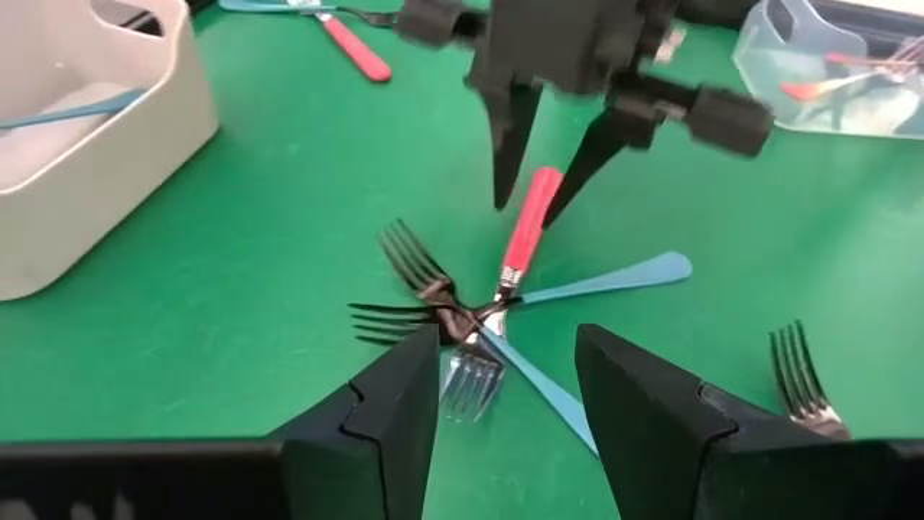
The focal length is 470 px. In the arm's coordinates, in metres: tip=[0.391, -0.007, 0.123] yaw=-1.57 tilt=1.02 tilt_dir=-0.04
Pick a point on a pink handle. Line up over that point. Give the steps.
Pink handle: pixel (521, 257)
Going straight down, the gripper lands at: (470, 482)
Offset right in the picture ≈ 0.029 m
Offset up in the picture ≈ 0.120 m
Picture right, in the arm's axes = (cos(yaw), sin(yaw)) = (cos(-1.57), sin(-1.57)) = (0.001, -1.000)
Picture up, in the arm's axes = (-sin(yaw), cos(yaw)) = (1.000, 0.001)
Move = offset right * picture right + offset up * picture up = 0.029 * (0.001, -1.000) + 0.120 * (1.000, 0.001) = (0.120, -0.029) m
Target = tip + move = (0.391, -0.007) + (0.120, -0.029) = (0.511, -0.036) m
Distance to move = sqrt(0.120^2 + (-0.029)^2) = 0.123 m
Lined up before moving (within 0.02 m)? 0.123 >= 0.02, so no
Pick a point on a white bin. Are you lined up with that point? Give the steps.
White bin: pixel (84, 165)
Going straight down, the gripper lands at: (470, 482)
Offset right in the picture ≈ -0.210 m
Offset up in the picture ≈ 0.140 m
Picture right, in the arm's axes = (cos(yaw), sin(yaw)) = (cos(-1.57), sin(-1.57)) = (0.001, -1.000)
Picture up, in the arm's axes = (-sin(yaw), cos(yaw)) = (1.000, 0.001)
Move = offset right * picture right + offset up * picture up = -0.210 * (0.001, -1.000) + 0.140 * (1.000, 0.001) = (0.140, 0.210) m
Target = tip + move = (0.391, -0.007) + (0.140, 0.210) = (0.531, 0.203) m
Distance to move = sqrt(0.140^2 + 0.210^2) = 0.252 m
Lined up (within 0.02 m)? 0.252 >= 0.02, so no
